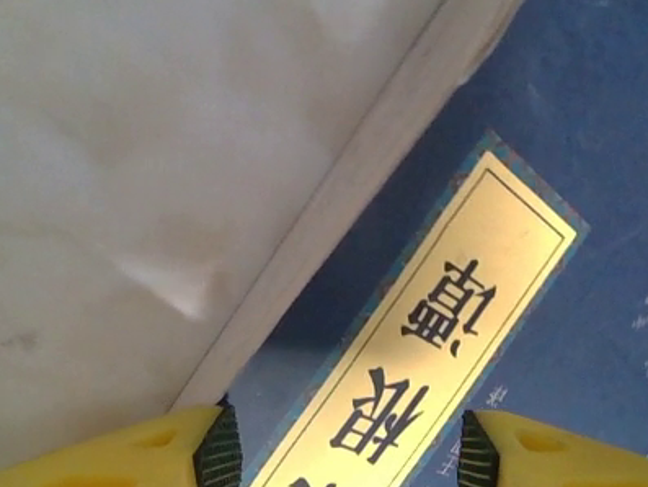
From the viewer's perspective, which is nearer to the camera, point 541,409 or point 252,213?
point 252,213

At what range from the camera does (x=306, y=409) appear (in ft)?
0.349

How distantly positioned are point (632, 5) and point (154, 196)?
0.288 feet

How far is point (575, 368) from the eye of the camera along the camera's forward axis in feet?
0.443

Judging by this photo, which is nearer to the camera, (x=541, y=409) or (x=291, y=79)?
(x=291, y=79)

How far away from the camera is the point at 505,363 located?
0.124m

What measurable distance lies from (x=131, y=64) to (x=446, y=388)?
79 millimetres

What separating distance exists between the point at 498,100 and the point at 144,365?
0.069m

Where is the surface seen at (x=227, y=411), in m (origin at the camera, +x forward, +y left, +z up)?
(0.091, 0.013, -0.023)

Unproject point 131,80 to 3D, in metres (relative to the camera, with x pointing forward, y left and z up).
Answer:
(0.079, 0.024, 0.020)

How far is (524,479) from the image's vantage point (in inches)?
2.77

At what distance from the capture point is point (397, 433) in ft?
0.386

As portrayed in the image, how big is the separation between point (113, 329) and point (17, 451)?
0.071ft

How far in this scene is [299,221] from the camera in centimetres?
9.9

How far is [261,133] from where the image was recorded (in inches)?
3.54

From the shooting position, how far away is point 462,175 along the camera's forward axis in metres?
0.104

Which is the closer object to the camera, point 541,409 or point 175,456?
point 175,456

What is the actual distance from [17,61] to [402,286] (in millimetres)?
65

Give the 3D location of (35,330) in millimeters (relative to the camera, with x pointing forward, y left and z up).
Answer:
(86, 38, -11)

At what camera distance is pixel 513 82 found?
10.3cm

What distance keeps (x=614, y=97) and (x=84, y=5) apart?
91mm
